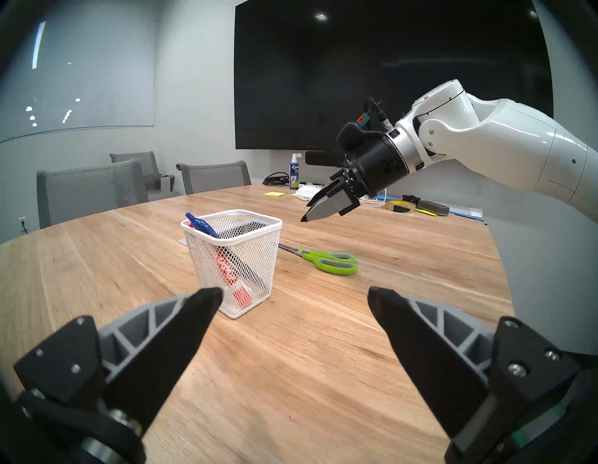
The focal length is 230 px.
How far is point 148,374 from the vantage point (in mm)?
59

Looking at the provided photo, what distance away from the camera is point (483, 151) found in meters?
0.244

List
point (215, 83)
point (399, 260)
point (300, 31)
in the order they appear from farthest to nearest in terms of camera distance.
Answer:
1. point (215, 83)
2. point (300, 31)
3. point (399, 260)

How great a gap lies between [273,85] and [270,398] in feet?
4.678

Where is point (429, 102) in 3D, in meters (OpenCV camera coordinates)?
(0.179, -0.174, 0.280)

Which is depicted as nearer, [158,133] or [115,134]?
[115,134]

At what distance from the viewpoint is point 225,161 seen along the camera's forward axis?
5.745 feet

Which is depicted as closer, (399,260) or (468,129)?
(468,129)

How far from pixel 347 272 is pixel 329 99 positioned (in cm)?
101.1

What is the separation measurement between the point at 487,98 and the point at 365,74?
0.523m

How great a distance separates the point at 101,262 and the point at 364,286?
1.560 feet

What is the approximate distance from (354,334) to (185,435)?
0.628 ft

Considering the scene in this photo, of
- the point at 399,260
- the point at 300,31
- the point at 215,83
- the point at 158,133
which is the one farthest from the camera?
the point at 158,133

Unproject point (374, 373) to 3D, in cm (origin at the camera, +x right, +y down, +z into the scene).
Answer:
(7.4, 13.8, 20.3)

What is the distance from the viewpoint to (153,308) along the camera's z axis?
7.5 centimetres

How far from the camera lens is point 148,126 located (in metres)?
2.179

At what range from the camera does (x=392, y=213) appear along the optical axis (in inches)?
31.13

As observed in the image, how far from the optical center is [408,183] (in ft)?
3.604

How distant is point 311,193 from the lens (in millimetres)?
1056

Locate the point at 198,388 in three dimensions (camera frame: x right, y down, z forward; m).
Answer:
(-0.088, 0.140, 0.180)

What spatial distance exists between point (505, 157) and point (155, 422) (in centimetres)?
43.7

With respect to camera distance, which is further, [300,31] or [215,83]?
[215,83]

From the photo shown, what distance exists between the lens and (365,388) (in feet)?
0.617
